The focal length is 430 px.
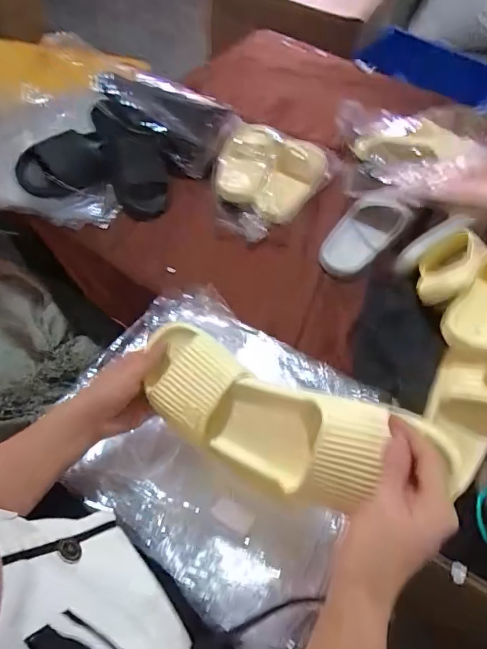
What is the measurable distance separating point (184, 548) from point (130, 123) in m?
0.800

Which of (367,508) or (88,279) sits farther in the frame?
(88,279)

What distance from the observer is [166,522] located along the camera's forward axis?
0.502 meters

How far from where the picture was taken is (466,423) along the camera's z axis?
1.998 ft

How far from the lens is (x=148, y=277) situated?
2.625 ft

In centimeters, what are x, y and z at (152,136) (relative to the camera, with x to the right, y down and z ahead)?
(-19.0, -39.0, 88.9)

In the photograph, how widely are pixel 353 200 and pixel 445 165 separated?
17.6 centimetres

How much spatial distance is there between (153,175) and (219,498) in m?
0.651

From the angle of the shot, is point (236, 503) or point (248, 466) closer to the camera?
point (248, 466)

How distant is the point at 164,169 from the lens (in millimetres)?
890

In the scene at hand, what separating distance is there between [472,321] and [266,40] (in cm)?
122.1

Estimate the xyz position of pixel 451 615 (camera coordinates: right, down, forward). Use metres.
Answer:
(0.468, 0.656, 0.964)

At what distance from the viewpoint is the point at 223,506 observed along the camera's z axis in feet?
1.663

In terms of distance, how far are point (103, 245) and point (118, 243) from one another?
2.8 cm

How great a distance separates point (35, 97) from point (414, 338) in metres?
0.993

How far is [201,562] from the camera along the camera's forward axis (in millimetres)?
487

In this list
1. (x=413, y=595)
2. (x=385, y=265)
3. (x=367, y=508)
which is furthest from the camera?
(x=413, y=595)

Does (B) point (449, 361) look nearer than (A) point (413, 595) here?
Yes

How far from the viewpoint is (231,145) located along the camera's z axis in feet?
3.034

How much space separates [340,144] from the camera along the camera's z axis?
3.291ft

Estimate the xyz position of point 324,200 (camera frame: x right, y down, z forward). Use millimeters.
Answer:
(170, -260, 894)

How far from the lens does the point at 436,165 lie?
0.778 meters

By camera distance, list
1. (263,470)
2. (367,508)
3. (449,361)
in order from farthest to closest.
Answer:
(449,361), (263,470), (367,508)
